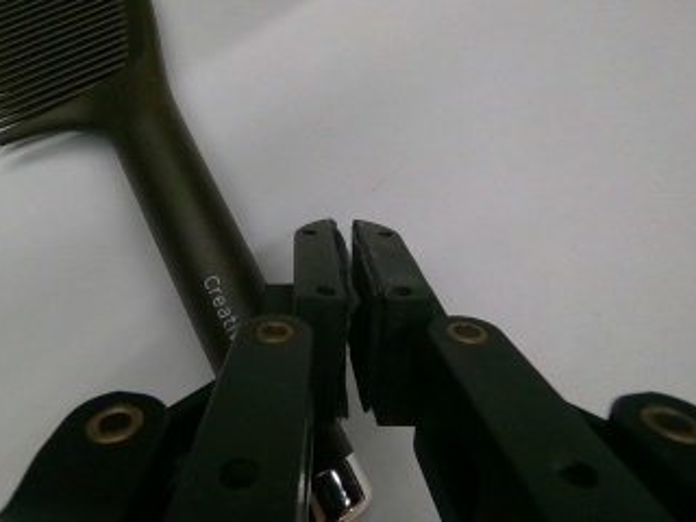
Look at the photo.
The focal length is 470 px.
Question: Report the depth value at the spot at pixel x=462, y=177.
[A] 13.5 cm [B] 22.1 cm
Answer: A

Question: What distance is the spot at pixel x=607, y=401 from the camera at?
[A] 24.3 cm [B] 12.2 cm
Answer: B

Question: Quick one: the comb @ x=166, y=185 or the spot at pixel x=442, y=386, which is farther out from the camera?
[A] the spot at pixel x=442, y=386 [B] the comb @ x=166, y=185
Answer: B

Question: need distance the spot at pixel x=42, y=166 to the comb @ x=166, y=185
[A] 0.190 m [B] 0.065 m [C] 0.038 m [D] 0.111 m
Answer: C

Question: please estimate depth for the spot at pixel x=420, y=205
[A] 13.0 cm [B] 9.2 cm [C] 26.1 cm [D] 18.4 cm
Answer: A

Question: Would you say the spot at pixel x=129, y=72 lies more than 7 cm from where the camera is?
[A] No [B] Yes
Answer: B

